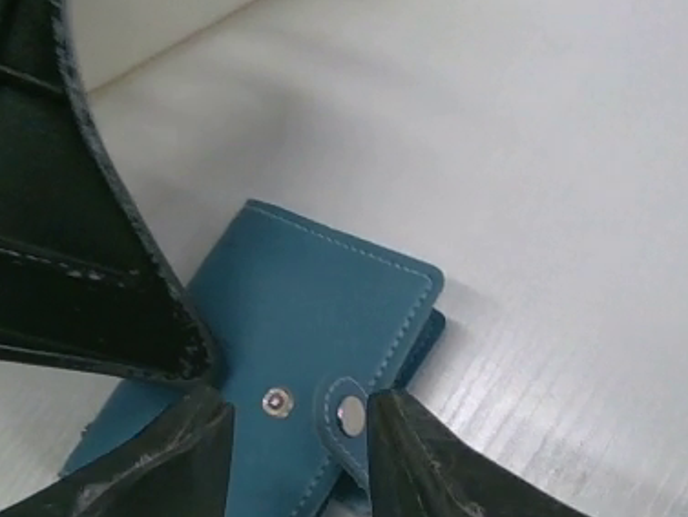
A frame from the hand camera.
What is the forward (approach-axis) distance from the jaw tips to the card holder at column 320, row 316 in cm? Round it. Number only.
5
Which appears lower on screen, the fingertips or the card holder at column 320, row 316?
the fingertips
